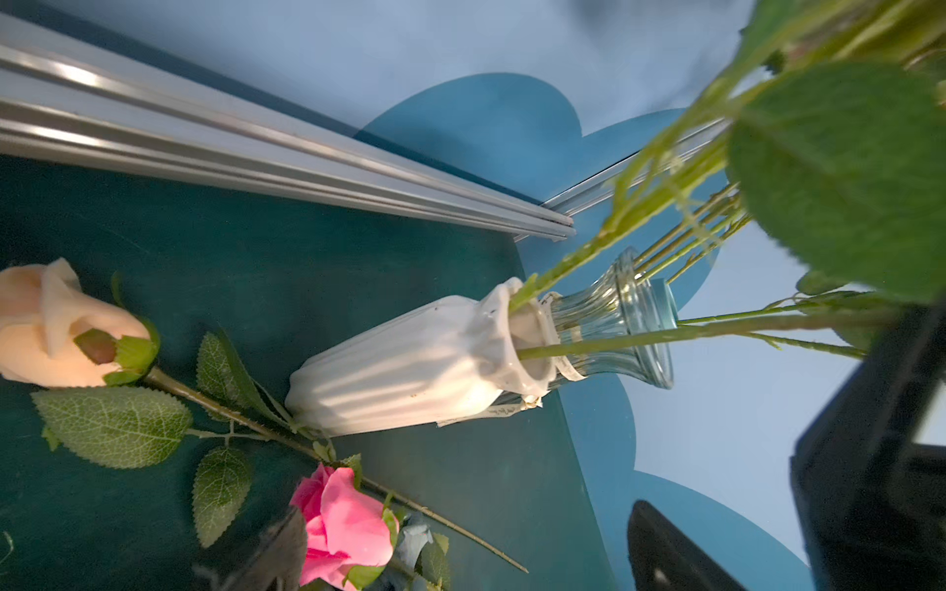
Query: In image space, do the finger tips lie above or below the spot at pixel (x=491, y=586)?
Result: Above
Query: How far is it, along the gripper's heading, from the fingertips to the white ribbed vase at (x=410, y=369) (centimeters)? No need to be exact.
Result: Around 8 cm
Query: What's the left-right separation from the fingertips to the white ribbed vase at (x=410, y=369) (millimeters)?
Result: 29 mm left
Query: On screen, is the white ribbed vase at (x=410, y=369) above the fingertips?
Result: Yes
